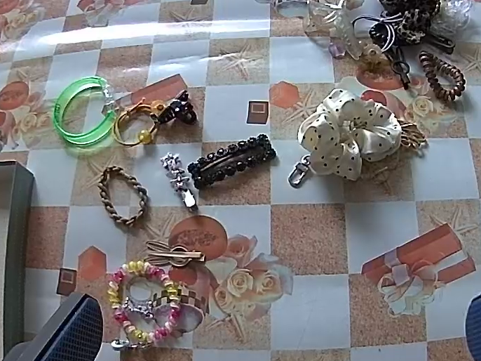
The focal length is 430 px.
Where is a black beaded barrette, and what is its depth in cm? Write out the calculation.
Position in the image: (225, 162)
Endpoints: (191, 176), (270, 143)
Span in pixels = sqrt((270 - 191)^2 + (176 - 143)^2) = 86 px
Physical span: about 8.0 cm
Distance = focal length * physical span / span in pixels = 430 * 8.0 / 86 = 40.0 cm
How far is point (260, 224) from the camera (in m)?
0.378
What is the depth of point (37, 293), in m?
0.355
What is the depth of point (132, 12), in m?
0.476
